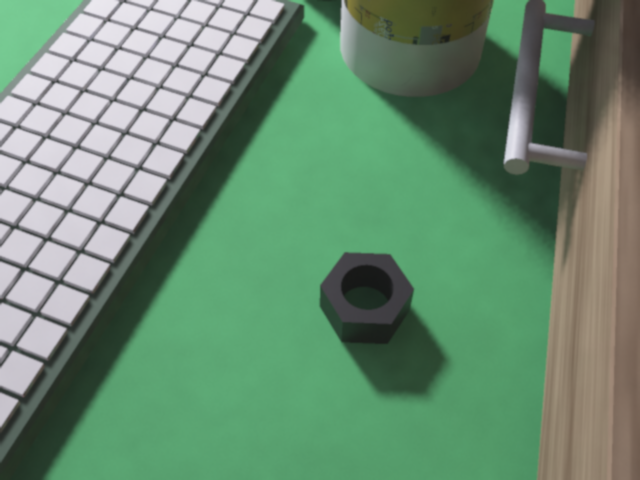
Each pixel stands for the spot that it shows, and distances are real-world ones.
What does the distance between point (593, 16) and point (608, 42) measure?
64 millimetres

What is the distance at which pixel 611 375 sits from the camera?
0.249 metres

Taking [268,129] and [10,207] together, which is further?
[268,129]

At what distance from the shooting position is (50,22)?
0.510 m

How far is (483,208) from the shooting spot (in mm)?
429

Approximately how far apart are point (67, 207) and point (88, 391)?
0.319 ft

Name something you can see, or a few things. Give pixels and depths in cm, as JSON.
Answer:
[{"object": "nut", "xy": [373, 277], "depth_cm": 39.1}]

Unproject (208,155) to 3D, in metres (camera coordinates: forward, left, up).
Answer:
(0.434, 0.061, 0.046)

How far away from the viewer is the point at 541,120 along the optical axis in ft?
1.529

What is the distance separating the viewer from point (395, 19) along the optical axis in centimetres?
43.2

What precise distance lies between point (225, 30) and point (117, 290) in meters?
0.186

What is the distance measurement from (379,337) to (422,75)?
168 mm

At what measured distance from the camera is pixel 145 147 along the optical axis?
1.406ft

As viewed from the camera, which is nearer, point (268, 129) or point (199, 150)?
point (199, 150)

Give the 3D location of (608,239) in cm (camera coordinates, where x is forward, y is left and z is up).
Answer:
(28.7, -10.4, 0.0)

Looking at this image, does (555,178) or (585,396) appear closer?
(585,396)

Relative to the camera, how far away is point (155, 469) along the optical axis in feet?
1.135

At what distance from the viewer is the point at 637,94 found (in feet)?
1.046
